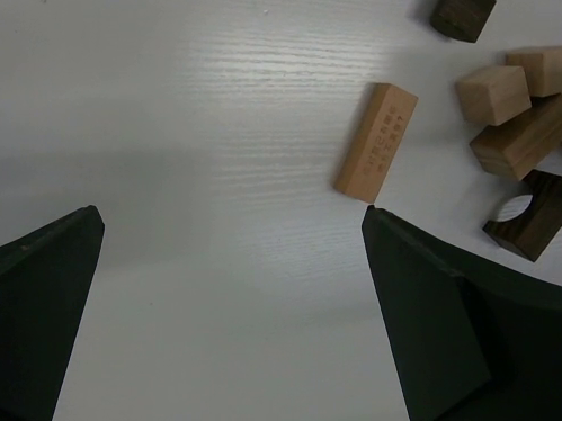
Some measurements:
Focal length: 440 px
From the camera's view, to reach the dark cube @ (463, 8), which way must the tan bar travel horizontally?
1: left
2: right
2
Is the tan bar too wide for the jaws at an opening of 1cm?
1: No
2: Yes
2
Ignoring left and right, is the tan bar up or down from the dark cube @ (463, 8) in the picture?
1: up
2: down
2
